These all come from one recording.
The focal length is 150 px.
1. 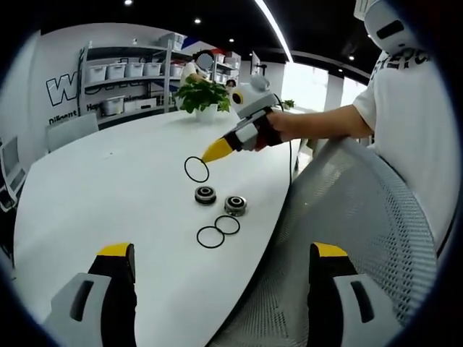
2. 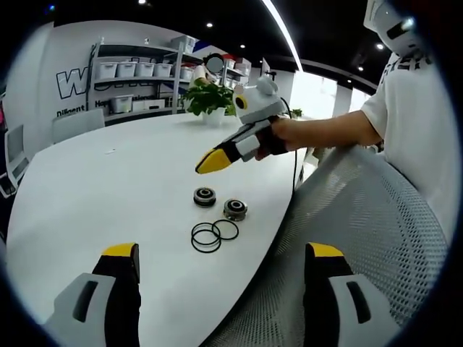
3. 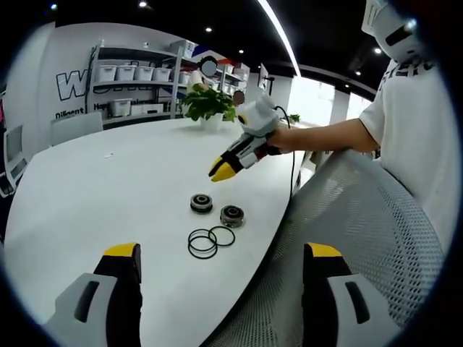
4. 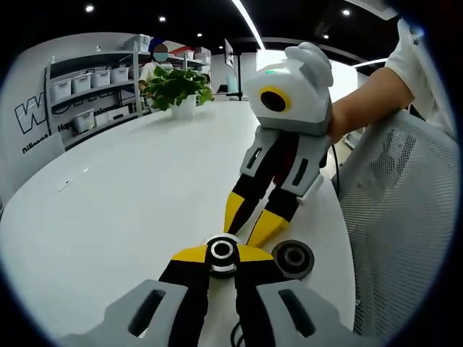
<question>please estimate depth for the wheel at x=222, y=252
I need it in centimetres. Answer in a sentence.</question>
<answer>The picture puts the wheel at x=222, y=252 at a depth of 12.4 centimetres.</answer>
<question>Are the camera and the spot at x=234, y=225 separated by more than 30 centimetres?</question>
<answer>No.</answer>
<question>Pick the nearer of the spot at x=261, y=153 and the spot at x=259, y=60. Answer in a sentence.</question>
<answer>Of the spot at x=261, y=153 and the spot at x=259, y=60, the lower depth value goes to the spot at x=261, y=153.</answer>
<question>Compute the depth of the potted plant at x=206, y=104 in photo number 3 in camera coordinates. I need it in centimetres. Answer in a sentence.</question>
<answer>The camera is separated from the potted plant at x=206, y=104 in photo number 3 by 85.5 centimetres.</answer>
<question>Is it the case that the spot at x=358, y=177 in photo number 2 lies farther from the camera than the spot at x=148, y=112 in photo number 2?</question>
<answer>No.</answer>
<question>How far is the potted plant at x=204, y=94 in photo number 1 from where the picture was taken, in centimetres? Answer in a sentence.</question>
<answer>The distance from the camera to the potted plant at x=204, y=94 in photo number 1 is 82.3 centimetres.</answer>
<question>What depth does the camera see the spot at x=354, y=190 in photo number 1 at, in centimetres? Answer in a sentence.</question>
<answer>The spot at x=354, y=190 in photo number 1 appears at a camera distance of 17.0 centimetres.</answer>
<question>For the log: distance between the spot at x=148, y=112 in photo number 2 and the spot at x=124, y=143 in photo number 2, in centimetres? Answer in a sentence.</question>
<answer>In the real scene, the spot at x=148, y=112 in photo number 2 and the spot at x=124, y=143 in photo number 2 are separated by 193.4 centimetres, point to point.</answer>
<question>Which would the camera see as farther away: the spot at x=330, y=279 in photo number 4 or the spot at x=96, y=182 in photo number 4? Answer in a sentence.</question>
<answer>Between the spot at x=96, y=182 in photo number 4 and the spot at x=330, y=279 in photo number 4, the one that lies farther from the camera is the spot at x=96, y=182 in photo number 4.</answer>
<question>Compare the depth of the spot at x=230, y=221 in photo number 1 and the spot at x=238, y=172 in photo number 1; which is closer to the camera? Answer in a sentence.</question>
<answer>Out of the spot at x=230, y=221 in photo number 1 and the spot at x=238, y=172 in photo number 1, closest to the camera is the spot at x=230, y=221 in photo number 1.</answer>
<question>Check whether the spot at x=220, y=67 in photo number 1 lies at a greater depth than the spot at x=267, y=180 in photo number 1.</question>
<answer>Yes.</answer>
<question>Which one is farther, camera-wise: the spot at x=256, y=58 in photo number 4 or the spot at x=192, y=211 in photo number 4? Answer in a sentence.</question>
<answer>Out of the spot at x=256, y=58 in photo number 4 and the spot at x=192, y=211 in photo number 4, the one further from the camera is the spot at x=256, y=58 in photo number 4.</answer>
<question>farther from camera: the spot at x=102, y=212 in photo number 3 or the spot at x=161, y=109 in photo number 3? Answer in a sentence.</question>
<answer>Of the spot at x=102, y=212 in photo number 3 and the spot at x=161, y=109 in photo number 3, the more distant from the viewpoint is the spot at x=161, y=109 in photo number 3.</answer>
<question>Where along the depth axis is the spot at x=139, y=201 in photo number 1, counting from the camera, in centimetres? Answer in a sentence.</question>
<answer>The spot at x=139, y=201 in photo number 1 has a depth from the camera of 27.6 centimetres.</answer>
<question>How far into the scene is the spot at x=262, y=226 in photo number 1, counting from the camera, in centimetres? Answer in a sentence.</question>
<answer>From the lens, the spot at x=262, y=226 in photo number 1 is about 25.7 centimetres away.</answer>
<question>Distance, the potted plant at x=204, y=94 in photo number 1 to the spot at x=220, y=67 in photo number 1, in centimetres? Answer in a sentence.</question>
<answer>Measured in 3D, the distance from the potted plant at x=204, y=94 in photo number 1 to the spot at x=220, y=67 in photo number 1 is 373.8 centimetres.</answer>
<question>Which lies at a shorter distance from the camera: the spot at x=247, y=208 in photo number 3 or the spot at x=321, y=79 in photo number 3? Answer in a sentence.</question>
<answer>Of the spot at x=247, y=208 in photo number 3 and the spot at x=321, y=79 in photo number 3, nearest the camera position is the spot at x=247, y=208 in photo number 3.</answer>
